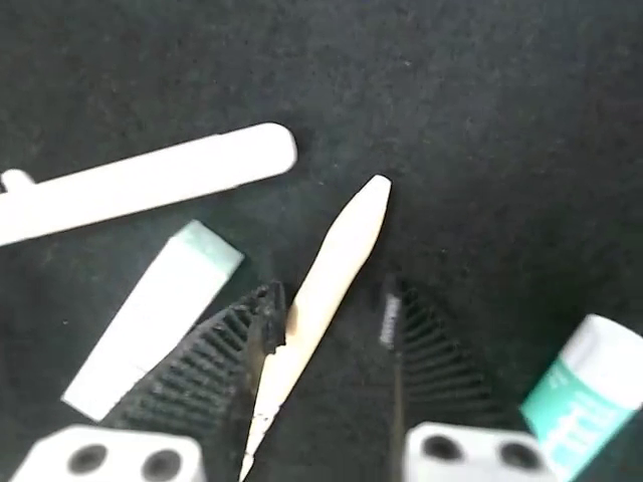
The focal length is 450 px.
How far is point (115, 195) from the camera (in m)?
0.12
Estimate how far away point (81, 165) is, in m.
0.12
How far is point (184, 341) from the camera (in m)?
0.11
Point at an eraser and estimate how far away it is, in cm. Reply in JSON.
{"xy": [152, 316], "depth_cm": 12.6}
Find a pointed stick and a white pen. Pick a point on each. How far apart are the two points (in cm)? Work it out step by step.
Pointed stick: pixel (341, 246), depth ~ 11.9 cm
White pen: pixel (152, 184), depth ~ 11.8 cm
Offset in the image plane ~ 5.1 cm
Depth offset = 11.9 - 11.8 = 0.1 cm
Straight-line distance = sqrt(offset in the image plane**2 + depth offset**2) = sqrt(5.1**2 + 0.1**2) = 5.1 cm
